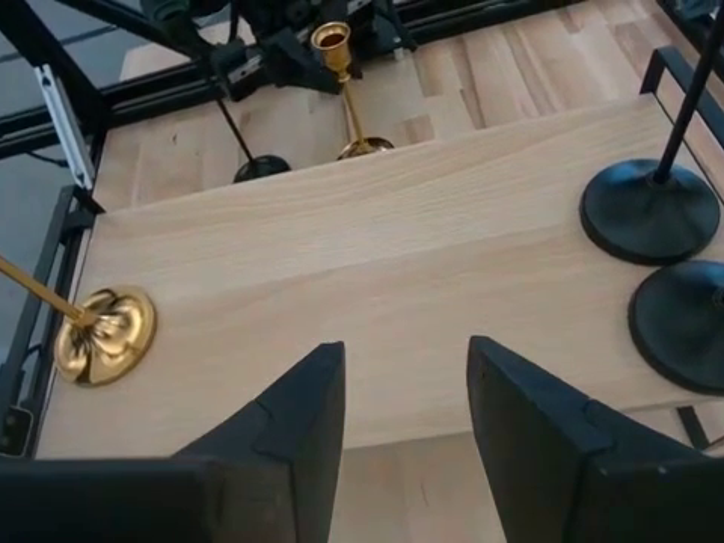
Hey, if someone wanted to slide the black holder at (715,326) so it lines up with the gripper, would they push it right or left in the photo?
Answer:
Left
Toward the brass holder at (104,337): must the black holder at (715,326) shift left or right in the frame?
Answer:
Left
